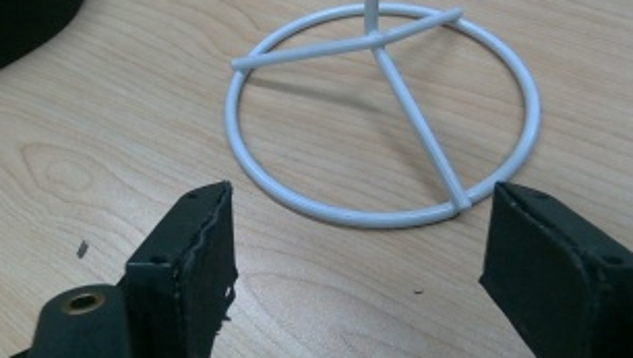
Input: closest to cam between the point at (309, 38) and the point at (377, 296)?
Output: point at (377, 296)
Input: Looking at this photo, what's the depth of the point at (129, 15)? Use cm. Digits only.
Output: 25.7
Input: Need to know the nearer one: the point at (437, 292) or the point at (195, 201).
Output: point at (195, 201)
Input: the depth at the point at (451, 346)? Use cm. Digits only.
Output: 13.6
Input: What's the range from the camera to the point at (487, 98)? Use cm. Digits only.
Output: 19.7
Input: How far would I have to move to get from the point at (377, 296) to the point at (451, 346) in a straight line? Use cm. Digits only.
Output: 2.7
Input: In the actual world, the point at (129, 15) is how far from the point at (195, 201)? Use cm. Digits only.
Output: 21.0
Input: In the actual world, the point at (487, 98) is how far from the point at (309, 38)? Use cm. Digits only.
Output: 9.3
